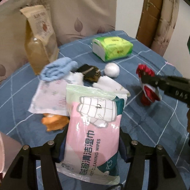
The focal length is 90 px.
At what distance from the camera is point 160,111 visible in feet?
0.64

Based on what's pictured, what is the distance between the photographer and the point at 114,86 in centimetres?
20.1

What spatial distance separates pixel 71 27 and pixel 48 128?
0.46 metres

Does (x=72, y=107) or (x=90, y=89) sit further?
(x=90, y=89)

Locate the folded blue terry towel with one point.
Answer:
[57,70]

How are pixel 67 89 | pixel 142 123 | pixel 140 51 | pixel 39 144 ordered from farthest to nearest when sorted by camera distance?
pixel 140 51
pixel 142 123
pixel 39 144
pixel 67 89

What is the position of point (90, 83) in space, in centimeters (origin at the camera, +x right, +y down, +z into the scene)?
(-1.2, -3.2, 24.1)

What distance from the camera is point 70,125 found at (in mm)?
87

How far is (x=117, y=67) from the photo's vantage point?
0.24m

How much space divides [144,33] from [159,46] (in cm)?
42.3

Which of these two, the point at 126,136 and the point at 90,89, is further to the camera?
the point at 90,89

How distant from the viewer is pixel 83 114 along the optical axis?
0.09m

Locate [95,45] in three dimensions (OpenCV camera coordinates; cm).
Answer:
(0.4, -17.6, 28.3)

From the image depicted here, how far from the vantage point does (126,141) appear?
0.257 feet

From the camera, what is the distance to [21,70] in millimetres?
284

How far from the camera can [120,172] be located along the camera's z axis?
0.390 feet

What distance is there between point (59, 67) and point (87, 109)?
11.5 cm

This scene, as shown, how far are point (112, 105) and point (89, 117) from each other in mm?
32
